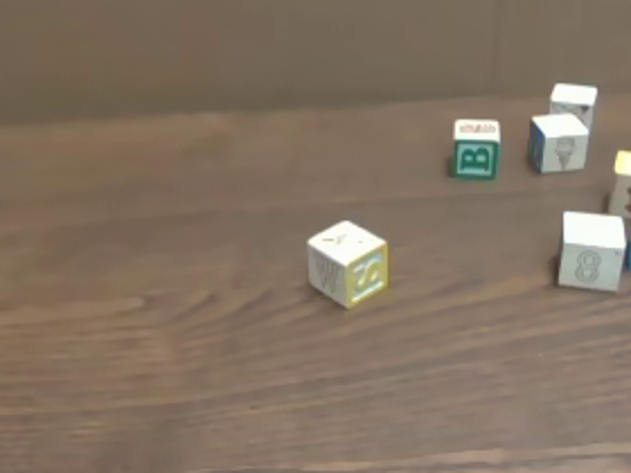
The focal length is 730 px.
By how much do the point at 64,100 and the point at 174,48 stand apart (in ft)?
0.357

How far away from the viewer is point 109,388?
0.344 metres

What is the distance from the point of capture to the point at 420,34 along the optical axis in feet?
1.924

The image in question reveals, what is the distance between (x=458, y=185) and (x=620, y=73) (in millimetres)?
226

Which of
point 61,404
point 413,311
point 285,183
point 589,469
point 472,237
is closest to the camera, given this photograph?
point 589,469

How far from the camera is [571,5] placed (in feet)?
1.882

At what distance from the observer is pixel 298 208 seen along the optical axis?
47.3 cm

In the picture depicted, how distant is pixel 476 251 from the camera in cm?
42.2

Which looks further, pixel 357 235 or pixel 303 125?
pixel 303 125

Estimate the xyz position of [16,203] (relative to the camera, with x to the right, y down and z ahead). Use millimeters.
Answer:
(-203, -23, 500)

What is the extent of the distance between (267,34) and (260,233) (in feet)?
0.691

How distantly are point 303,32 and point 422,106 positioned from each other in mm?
115

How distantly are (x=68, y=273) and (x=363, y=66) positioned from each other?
30.2 centimetres

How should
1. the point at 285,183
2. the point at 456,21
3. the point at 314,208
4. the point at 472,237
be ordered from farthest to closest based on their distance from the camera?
1. the point at 456,21
2. the point at 285,183
3. the point at 314,208
4. the point at 472,237

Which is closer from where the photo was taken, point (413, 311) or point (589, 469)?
point (589, 469)

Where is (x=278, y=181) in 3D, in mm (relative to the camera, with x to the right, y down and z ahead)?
(-26, -39, 508)

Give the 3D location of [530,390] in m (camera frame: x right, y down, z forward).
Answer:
(0.096, 0.068, 0.327)

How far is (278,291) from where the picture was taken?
0.399m

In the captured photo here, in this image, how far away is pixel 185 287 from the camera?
0.408m

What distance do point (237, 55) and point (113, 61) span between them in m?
0.103

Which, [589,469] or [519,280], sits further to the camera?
[519,280]

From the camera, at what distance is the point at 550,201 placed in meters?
0.463

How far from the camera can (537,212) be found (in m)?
0.454
